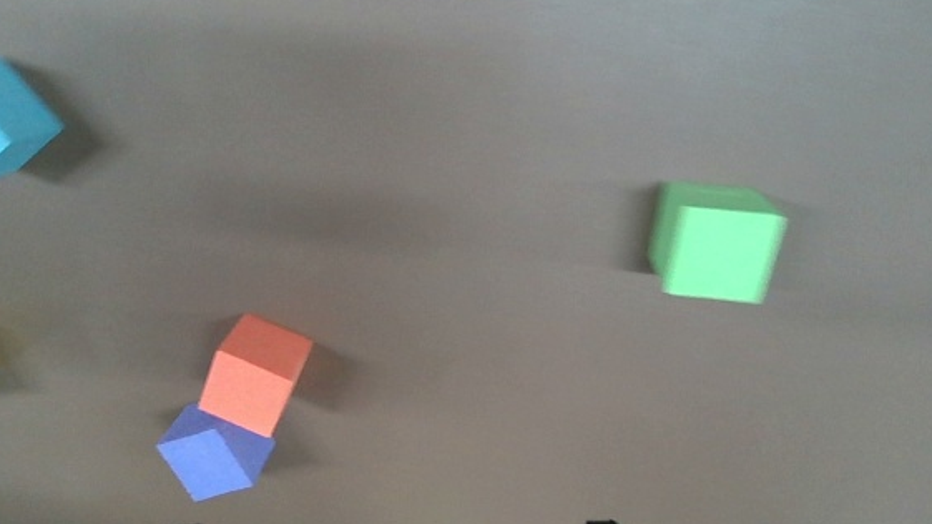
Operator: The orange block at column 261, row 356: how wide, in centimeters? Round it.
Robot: 6 cm.
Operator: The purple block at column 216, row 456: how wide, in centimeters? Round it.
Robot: 8 cm.
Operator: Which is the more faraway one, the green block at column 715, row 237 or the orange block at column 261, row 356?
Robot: The orange block.
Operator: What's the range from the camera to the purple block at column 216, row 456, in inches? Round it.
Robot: 20 in.
